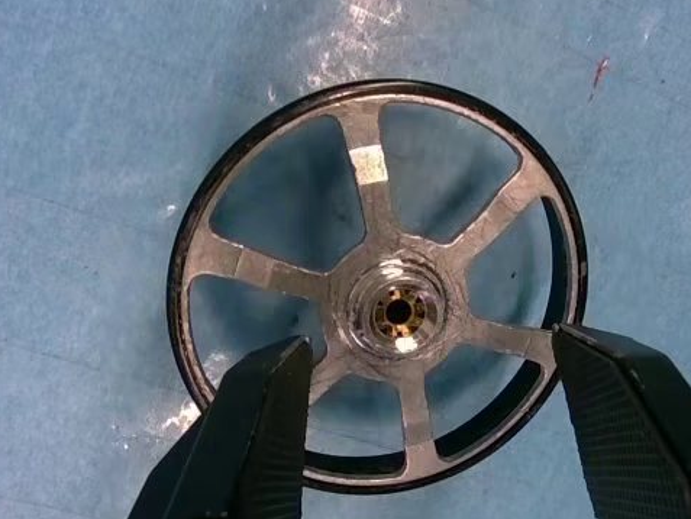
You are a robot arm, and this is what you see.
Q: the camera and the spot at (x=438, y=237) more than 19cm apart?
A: no
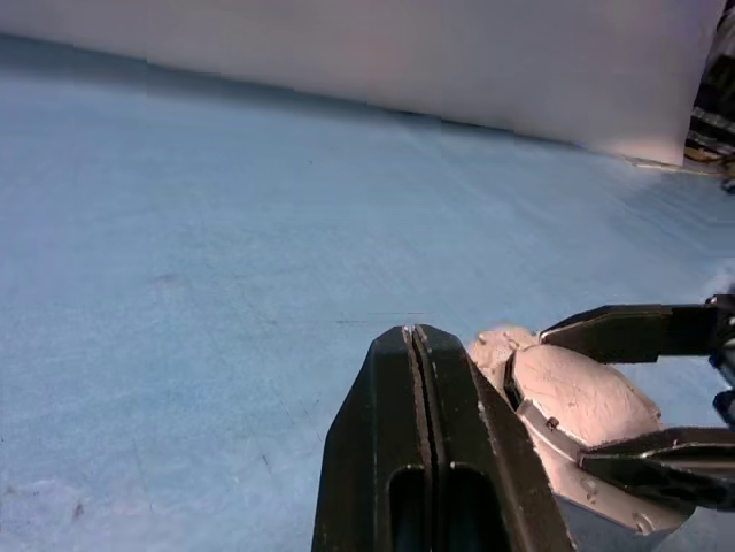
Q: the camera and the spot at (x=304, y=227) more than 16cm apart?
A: yes
